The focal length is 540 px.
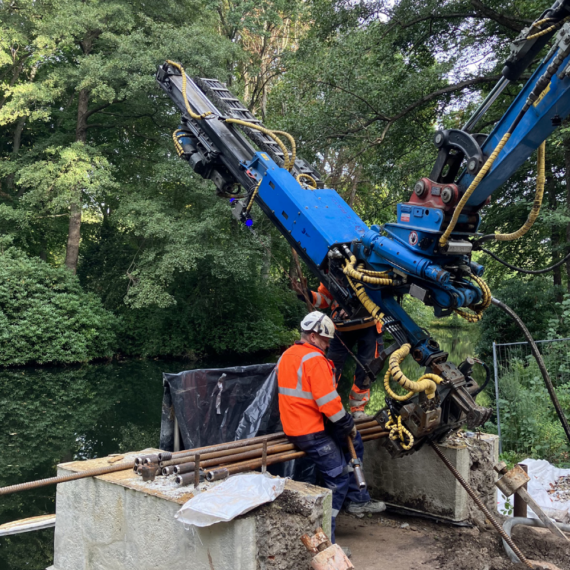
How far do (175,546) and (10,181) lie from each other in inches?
726

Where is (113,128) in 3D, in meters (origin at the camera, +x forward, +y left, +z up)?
(20.08, 6.36, 5.79)

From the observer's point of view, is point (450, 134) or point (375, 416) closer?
point (450, 134)

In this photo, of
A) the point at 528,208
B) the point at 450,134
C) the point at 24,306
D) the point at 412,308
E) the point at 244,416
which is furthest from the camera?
the point at 412,308

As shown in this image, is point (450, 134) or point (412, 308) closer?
point (450, 134)

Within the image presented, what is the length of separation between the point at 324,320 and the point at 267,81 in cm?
1845

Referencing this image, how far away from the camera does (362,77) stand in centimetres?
1016

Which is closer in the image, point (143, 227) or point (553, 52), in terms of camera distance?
point (553, 52)

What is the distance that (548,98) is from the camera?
10.4 ft

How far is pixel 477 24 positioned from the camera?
1124 cm

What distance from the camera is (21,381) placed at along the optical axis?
12.7m

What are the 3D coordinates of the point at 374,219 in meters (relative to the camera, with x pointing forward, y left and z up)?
(12.70, -2.10, 1.54)

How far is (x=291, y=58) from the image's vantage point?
11.3 m

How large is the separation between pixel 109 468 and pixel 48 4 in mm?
16421

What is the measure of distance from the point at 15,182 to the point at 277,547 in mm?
19036

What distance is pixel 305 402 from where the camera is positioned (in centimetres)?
369

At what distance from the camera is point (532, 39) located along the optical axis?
3346mm

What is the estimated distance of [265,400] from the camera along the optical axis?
4.56 m

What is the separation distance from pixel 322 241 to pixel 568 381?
5.04 meters

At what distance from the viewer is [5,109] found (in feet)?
49.1

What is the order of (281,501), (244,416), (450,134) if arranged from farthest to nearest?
(244,416)
(450,134)
(281,501)

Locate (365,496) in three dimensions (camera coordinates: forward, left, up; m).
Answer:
(4.11, -0.61, -1.60)

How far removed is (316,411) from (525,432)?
442cm
